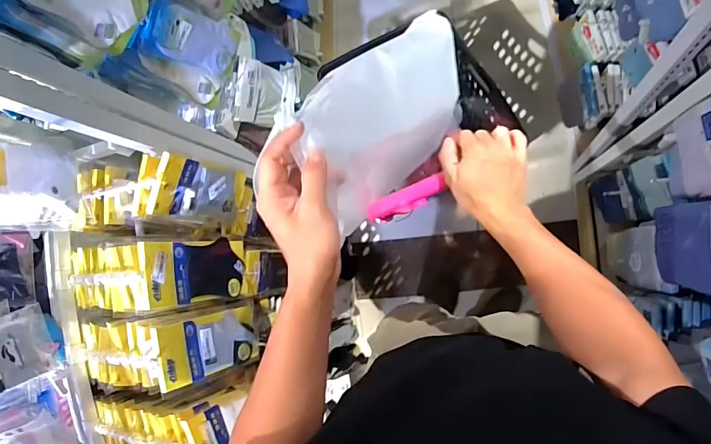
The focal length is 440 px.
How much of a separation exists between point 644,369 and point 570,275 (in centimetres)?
12.7

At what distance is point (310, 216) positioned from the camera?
0.37 m

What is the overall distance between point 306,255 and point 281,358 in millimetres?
102

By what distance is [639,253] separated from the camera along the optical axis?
0.73 meters

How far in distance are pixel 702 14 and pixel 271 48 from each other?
3.059 feet

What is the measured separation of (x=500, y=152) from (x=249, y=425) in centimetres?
41.5

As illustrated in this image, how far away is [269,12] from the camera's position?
101.0 centimetres

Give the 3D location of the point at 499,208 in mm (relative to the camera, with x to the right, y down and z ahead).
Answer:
(161, -15, 469)

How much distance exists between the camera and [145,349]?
0.57 metres

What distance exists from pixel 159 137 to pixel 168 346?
318mm

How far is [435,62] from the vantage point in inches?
22.22

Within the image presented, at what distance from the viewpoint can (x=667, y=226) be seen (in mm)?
476

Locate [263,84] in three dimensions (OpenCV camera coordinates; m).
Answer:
(-0.212, -0.297, 0.912)

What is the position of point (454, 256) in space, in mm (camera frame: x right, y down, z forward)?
(371, 132, 1600)

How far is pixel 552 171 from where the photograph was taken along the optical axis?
4.765 feet

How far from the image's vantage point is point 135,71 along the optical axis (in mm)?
636

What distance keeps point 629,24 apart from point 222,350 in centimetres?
105.6

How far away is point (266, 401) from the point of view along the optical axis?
0.38 meters
